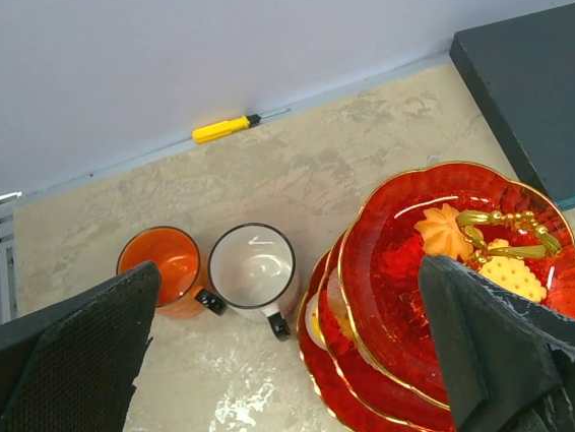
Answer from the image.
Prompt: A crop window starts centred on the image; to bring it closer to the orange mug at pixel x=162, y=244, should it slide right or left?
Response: Left

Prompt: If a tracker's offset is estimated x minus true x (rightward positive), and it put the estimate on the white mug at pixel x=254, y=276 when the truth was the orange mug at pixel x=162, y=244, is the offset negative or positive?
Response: Positive

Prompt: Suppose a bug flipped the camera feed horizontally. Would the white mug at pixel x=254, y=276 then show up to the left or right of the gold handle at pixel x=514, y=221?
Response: Right

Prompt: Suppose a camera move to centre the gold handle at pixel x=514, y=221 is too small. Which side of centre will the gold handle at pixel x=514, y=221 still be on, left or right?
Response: Right

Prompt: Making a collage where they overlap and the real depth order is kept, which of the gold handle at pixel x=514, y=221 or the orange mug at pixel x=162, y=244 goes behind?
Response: The orange mug

